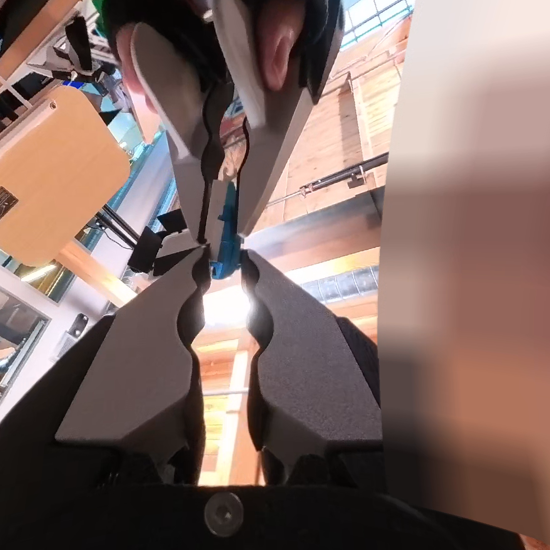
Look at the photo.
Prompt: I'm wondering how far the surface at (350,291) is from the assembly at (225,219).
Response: 227.2cm

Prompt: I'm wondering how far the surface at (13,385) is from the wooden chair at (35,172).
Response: 381.9cm

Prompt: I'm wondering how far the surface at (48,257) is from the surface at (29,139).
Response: 24.3cm

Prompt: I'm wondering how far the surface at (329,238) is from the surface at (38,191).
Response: 232.3cm

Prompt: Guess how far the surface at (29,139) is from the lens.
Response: 58.2cm

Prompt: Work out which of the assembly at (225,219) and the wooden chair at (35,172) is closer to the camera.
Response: the assembly

